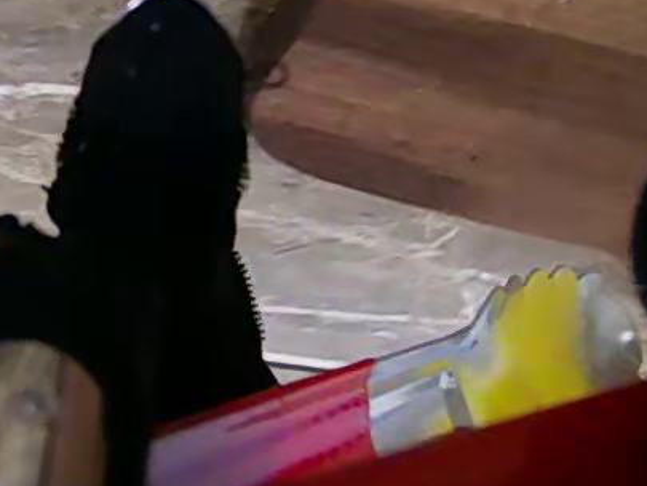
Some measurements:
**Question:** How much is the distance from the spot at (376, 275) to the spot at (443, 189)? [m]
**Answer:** Approx. 0.103 m

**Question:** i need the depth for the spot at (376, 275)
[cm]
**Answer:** Approx. 35.9 cm

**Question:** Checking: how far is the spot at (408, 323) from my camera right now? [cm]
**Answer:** Approx. 41.7 cm

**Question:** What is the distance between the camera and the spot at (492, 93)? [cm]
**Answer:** Approx. 21.5 cm

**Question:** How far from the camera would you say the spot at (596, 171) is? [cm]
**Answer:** Approx. 26.3 cm

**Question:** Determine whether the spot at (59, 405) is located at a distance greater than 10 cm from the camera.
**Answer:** No

